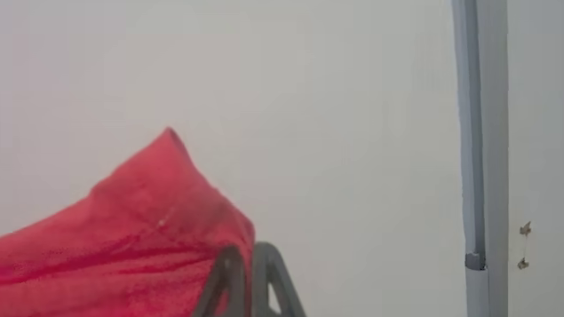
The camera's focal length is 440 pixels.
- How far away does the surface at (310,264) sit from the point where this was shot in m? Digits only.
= 0.344
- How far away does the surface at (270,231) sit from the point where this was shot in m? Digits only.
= 0.326
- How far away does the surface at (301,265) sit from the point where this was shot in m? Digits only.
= 0.342
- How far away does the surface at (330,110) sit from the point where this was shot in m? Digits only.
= 0.322
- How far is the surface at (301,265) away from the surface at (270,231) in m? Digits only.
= 0.041
